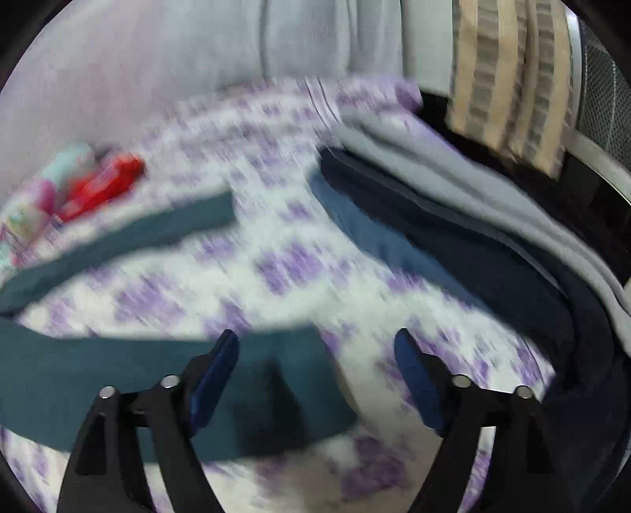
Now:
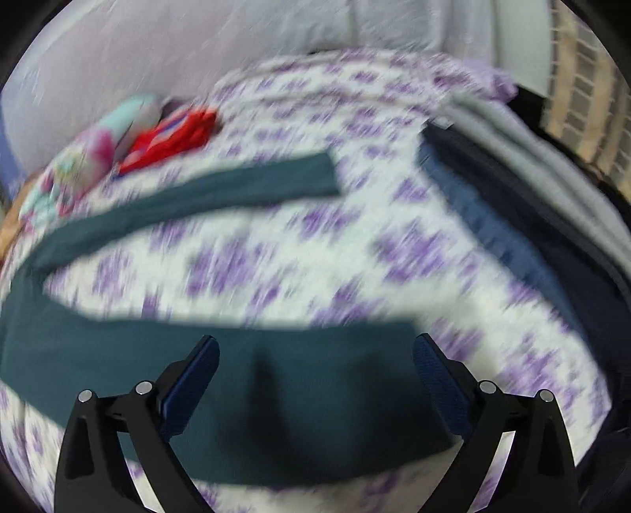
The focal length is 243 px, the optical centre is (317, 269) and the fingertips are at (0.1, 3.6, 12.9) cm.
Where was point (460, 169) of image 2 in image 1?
[343, 185]
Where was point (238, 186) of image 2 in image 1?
[156, 227]
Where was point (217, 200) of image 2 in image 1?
[139, 241]
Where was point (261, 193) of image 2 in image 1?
[175, 230]
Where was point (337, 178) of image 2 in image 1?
[236, 210]
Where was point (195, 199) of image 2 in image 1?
[122, 242]
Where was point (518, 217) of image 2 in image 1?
[397, 216]
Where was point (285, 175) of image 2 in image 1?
[195, 212]
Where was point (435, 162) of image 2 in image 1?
[320, 183]
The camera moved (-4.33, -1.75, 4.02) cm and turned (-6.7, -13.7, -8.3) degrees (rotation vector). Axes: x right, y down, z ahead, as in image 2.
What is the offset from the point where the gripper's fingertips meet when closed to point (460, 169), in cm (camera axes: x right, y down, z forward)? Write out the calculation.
Same point in image 1: (343, 185)
Lens distortion: too large to triangulate
Depth by eye ≈ 22.5 cm
Right of the camera ≈ 16.4 cm
Down from the camera ≈ -11.3 cm
From the fingertips = (right, down, depth) - fingertips = (16.4, -11.3, 22.5) - (0.1, 3.6, 12.9) = (16.3, -14.9, 9.6) cm
Between the fingers? no
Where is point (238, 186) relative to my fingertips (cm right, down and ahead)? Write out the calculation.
Same point in image 1: (156, 227)
Lens distortion: too large to triangulate
Depth by eye ≈ 26.2 cm
Right of the camera ≈ -9.3 cm
Down from the camera ≈ -9.7 cm
From the fingertips = (right, down, depth) - fingertips = (-9.3, -9.7, 26.2) - (0.1, 3.6, 12.9) = (-9.4, -13.3, 13.3) cm
Between the fingers? no
